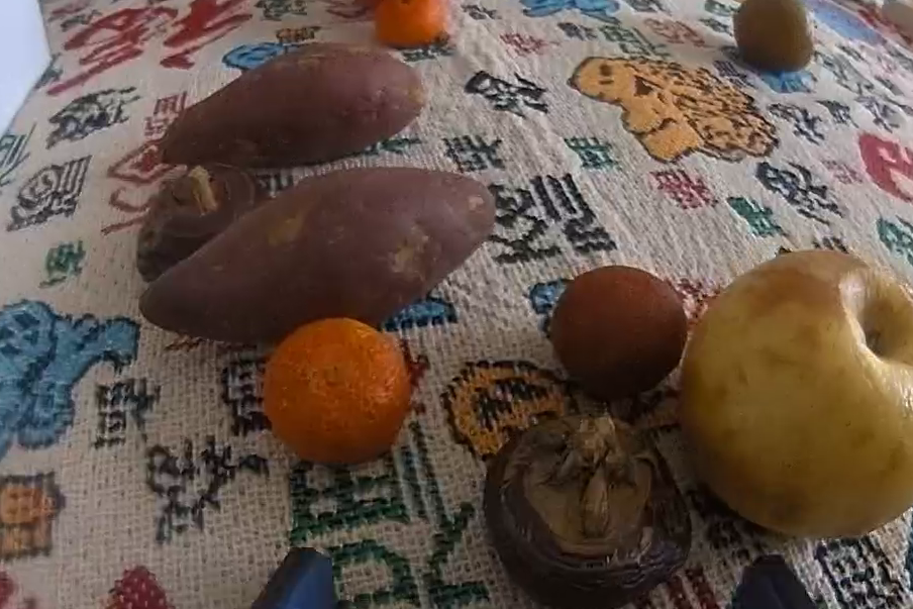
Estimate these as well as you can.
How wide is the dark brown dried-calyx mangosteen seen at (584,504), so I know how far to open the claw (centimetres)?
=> Just about 3.8 cm.
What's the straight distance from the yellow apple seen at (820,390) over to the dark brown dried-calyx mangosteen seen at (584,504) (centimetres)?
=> Straight line: 4.8 cm.
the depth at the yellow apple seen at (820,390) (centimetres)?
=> Around 10.4 cm.
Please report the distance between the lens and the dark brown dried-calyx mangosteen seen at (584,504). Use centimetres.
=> The dark brown dried-calyx mangosteen seen at (584,504) sits about 11.2 cm away.
